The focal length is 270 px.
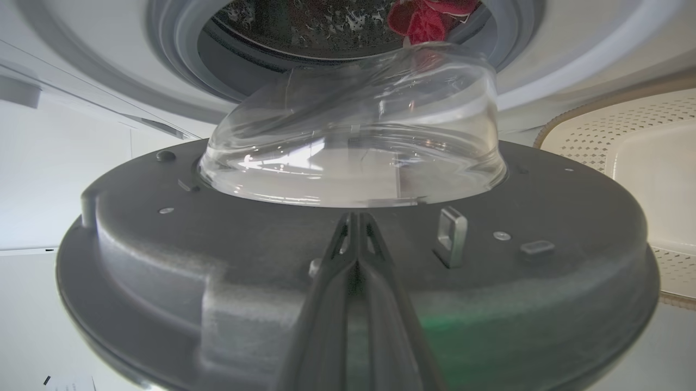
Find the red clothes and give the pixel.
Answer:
(424, 16)

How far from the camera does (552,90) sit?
0.924ft

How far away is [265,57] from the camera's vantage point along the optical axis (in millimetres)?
315

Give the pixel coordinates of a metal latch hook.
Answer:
(451, 236)
